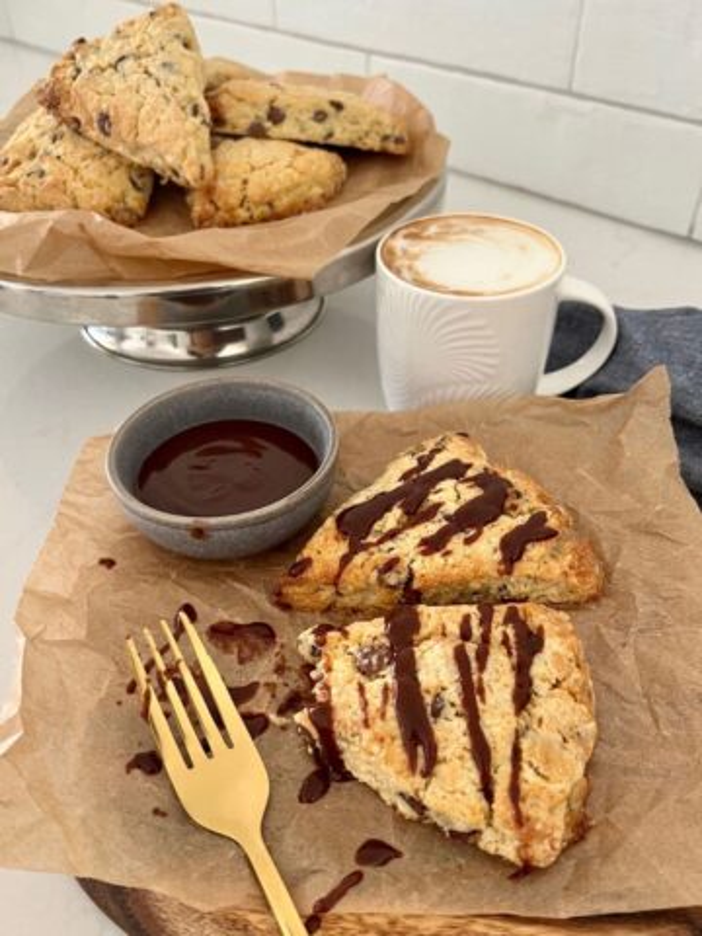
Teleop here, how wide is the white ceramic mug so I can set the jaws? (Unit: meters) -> 0.102
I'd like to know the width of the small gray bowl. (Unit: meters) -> 0.093
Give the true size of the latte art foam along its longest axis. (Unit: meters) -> 0.079
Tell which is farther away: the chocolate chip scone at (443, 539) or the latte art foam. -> latte art foam
